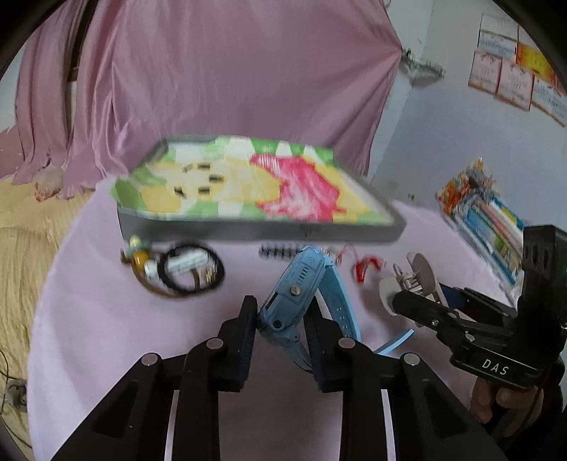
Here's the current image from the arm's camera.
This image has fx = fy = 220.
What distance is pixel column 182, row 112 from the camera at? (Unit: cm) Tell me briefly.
It's roughly 74.7 centimeters from the lens.
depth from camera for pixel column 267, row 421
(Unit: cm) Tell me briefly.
9.5 centimeters.
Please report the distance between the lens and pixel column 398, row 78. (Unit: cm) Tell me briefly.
Estimated at 98.6 centimeters.
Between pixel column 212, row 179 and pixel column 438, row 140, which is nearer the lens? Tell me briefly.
Pixel column 212, row 179 is closest.
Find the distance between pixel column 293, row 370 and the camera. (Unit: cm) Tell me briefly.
Depth: 12.8 centimeters.
